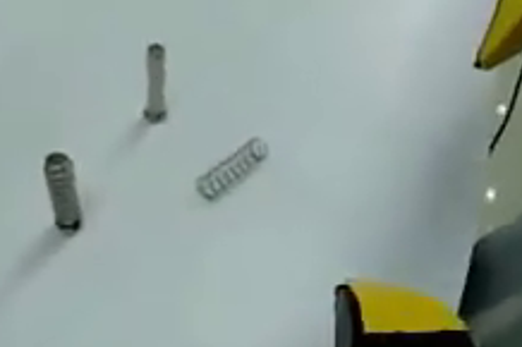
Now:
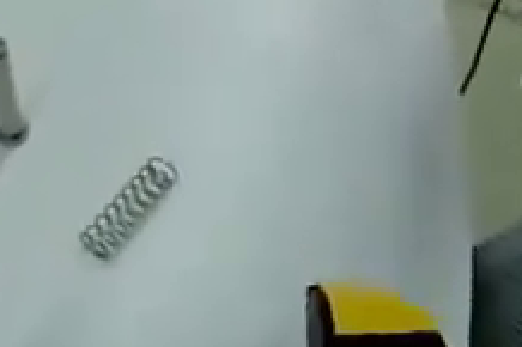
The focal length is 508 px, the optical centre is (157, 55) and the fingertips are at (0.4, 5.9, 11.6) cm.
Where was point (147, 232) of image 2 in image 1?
[244, 187]
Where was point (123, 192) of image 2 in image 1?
[230, 158]
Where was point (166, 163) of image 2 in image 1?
[262, 143]
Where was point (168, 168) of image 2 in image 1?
[263, 147]
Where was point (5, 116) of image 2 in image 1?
[153, 100]
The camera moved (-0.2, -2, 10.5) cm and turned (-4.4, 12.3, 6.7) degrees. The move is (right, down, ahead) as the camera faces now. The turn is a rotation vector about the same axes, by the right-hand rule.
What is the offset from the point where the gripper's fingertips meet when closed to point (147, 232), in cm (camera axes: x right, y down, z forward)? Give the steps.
Match in image 1: (244, 187)
Lens distortion: small
Corrected for the turn = (244, 187) rotated by (4.4, -12.3, -6.7) degrees = (146, 140)
Shift in y = 140 - 232 = -92 px
Pixels from centre = 140 - 55 = 85 px
Depth = (focal length * move down - pixels from centre * move ahead) / shift = (508 * (-2) - 85 * 10.5) / (-92) = (-1016 - 892.5) / (-92) = -1908.5 / (-92) = 20.7 cm
Right of the camera ≈ -0.4 cm
Down from the camera ≈ 7.6 cm
Offset = (right, down, depth) - fingertips = (-0.4, 7.6, 20.7) - (0.4, 5.9, 11.6) = (-0.8, 1.7, 9.1) cm
Would the fingertips close on that exact spot? no
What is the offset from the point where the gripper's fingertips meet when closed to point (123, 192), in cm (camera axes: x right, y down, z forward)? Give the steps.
Match in image 1: (230, 158)
Lens distortion: small
Corrected for the turn = (230, 158) rotated by (4.4, -12.3, -6.7) degrees = (129, 114)
Shift in y = 114 - 192 = -78 px
Pixels from centre = 114 - 55 = 59 px
Depth = (focal length * move down - pixels from centre * move ahead) / shift = (508 * (-2) - 59 * 10.5) / (-78) = (-1016 - 619.5) / (-78) = -1635.5 / (-78) = 21.0 cm
Right of the camera ≈ -1.5 cm
Down from the camera ≈ 5.8 cm
Offset = (right, down, depth) - fingertips = (-1.5, 5.8, 21.0) - (0.4, 5.9, 11.6) = (-1.9, -0.1, 9.4) cm
Would the fingertips close on that exact spot? no
